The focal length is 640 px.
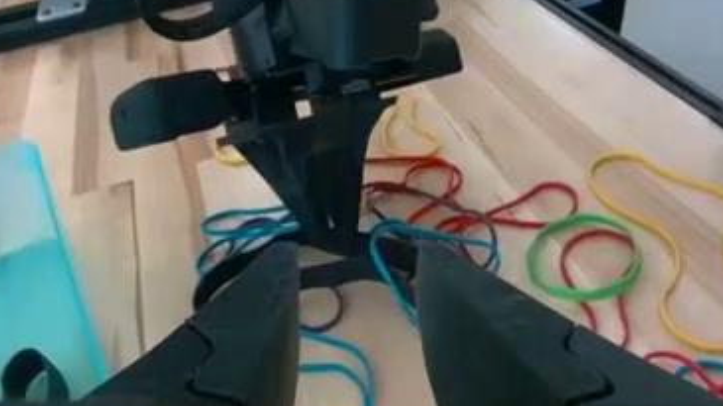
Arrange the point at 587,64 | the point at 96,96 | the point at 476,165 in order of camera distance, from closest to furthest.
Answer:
the point at 476,165 < the point at 587,64 < the point at 96,96

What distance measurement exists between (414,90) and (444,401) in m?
0.399

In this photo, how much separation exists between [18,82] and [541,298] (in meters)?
0.488

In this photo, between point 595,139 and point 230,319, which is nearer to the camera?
point 230,319

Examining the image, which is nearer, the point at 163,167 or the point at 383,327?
the point at 383,327

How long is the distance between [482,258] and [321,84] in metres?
0.125

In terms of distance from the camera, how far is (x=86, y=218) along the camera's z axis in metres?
0.400

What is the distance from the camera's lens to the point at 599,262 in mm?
338

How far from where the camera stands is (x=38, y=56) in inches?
23.27

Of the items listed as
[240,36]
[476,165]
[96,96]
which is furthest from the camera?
[96,96]

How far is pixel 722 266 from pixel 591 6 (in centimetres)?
55.4

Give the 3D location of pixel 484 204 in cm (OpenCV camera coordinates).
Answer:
(6.9, 0.0, 37.7)

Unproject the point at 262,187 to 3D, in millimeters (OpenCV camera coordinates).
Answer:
(-64, -11, 409)

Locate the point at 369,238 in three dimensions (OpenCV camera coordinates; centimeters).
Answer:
(0.3, 1.8, 34.0)

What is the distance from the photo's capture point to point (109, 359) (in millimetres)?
317

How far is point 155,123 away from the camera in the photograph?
0.265 meters

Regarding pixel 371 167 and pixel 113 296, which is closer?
pixel 113 296

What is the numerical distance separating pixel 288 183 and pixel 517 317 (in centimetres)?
25.1

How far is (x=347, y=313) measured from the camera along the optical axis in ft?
1.071

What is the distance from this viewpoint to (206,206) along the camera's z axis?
399 millimetres

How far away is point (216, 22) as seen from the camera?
29.8 centimetres

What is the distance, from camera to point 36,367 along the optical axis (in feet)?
0.977

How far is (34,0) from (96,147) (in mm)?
304
